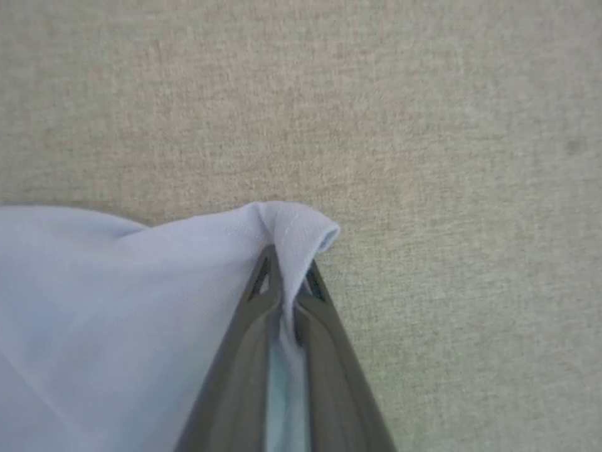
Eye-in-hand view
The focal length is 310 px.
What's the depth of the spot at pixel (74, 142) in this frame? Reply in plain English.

About 9.9 centimeters.

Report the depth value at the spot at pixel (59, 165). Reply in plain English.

Depth: 9.8 centimeters.

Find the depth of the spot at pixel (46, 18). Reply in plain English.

10.1 centimeters from the camera.

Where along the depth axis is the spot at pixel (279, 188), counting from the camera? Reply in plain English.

Maybe 10.6 centimeters.

